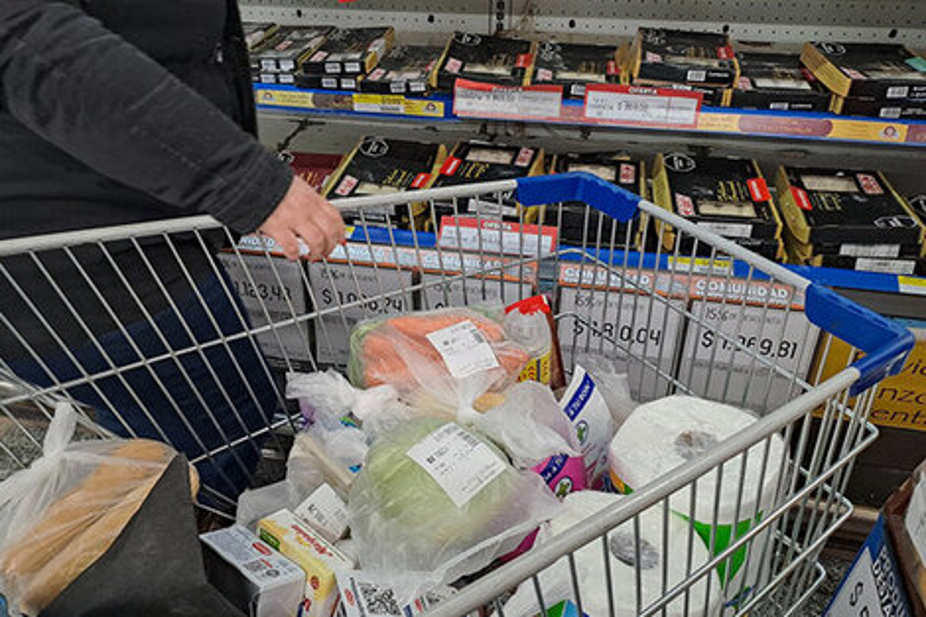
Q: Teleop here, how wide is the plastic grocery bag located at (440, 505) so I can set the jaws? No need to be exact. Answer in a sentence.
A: To fit around the plastic grocery bag located at (440, 505), the fingers should spread 18 centimetres.
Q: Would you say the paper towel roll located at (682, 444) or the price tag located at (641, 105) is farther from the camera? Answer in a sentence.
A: Given the paper towel roll located at (682, 444) and the price tag located at (641, 105), the farther one from the lens is the price tag.
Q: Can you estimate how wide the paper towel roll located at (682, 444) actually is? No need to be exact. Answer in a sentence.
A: The estimated width of the paper towel roll located at (682, 444) is 12 centimetres.
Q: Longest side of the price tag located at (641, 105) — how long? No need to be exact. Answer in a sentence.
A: The true length of the price tag located at (641, 105), not its pixel size, is 17 centimetres.
